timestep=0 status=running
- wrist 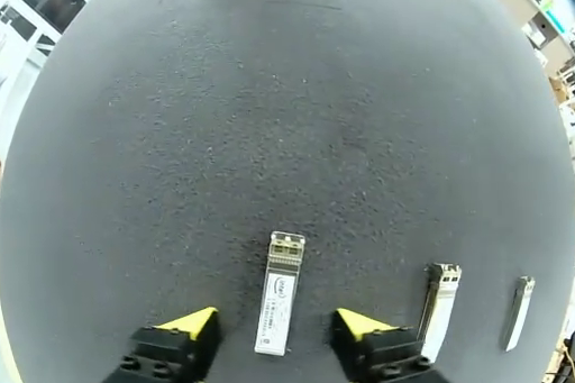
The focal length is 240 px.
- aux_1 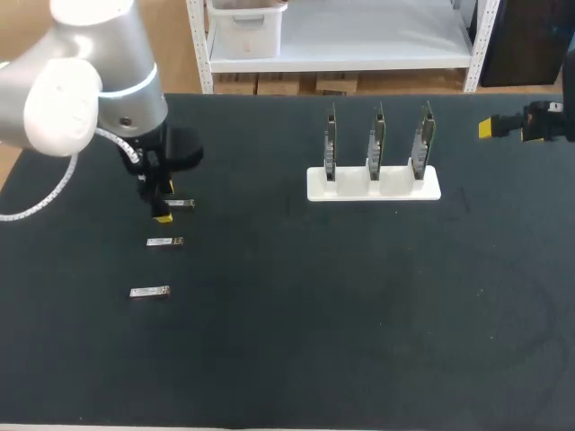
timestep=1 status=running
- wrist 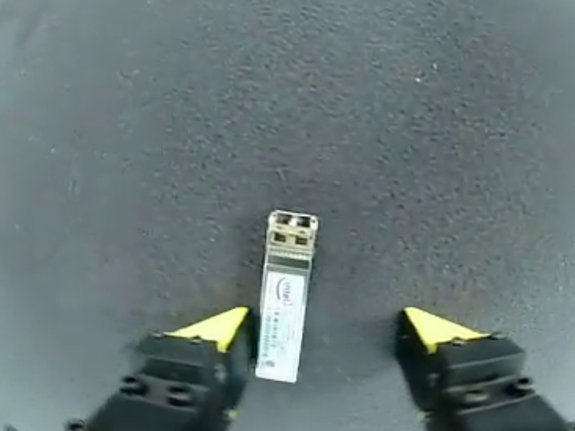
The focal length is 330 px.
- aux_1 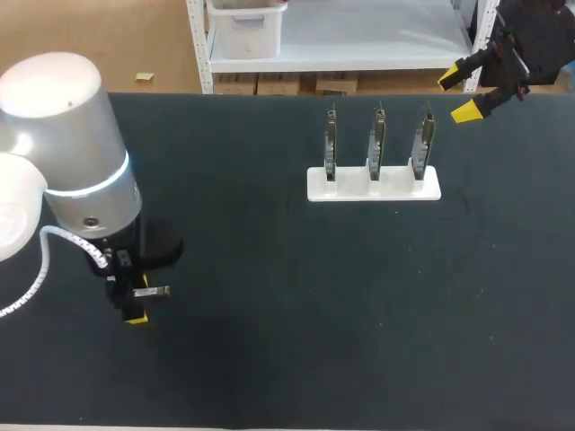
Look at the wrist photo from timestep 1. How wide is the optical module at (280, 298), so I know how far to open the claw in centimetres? 1.4
